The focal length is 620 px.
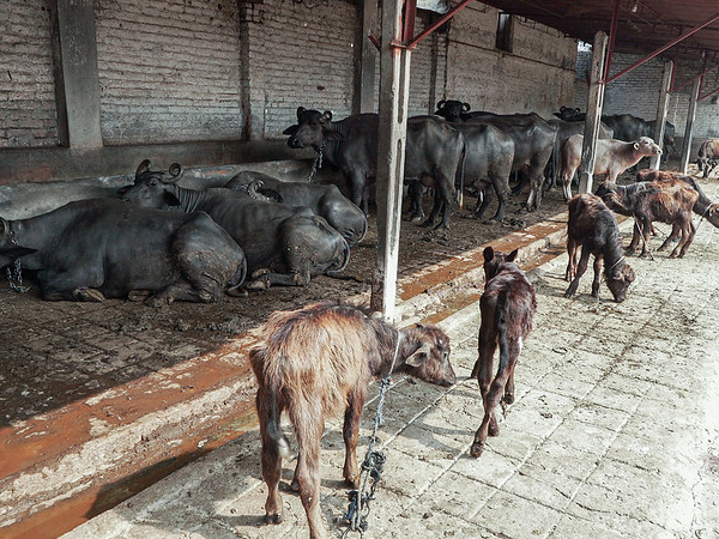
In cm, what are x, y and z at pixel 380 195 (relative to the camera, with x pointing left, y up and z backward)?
(-19, 68, -571)

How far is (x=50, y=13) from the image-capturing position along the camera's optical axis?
25.9ft

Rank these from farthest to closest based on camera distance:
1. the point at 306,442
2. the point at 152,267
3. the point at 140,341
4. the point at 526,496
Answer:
the point at 152,267 > the point at 140,341 > the point at 526,496 > the point at 306,442

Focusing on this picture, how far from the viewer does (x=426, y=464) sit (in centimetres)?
384

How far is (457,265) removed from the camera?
8.08 meters

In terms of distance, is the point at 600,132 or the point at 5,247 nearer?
the point at 5,247

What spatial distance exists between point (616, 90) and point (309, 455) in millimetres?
30298

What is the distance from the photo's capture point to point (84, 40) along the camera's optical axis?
26.8ft

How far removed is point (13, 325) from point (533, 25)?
715 inches

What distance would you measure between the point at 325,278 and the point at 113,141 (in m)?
4.02

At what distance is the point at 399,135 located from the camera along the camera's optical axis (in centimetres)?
564

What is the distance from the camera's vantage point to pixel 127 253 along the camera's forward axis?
20.7ft

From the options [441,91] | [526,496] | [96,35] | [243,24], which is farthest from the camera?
[441,91]

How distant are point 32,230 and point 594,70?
31.5 ft

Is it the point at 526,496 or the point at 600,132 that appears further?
the point at 600,132

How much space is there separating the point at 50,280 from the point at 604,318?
18.8 ft

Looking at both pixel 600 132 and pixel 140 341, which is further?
pixel 600 132

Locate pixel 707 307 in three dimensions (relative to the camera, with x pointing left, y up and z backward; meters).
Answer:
(-4.03, -0.44, -7.08)

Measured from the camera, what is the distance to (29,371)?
461cm

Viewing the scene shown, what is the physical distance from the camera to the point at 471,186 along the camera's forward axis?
37.8ft

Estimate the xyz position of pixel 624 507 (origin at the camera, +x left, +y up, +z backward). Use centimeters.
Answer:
(-149, -134, -345)

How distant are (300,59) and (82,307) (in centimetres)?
731

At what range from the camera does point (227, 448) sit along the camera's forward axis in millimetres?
3887
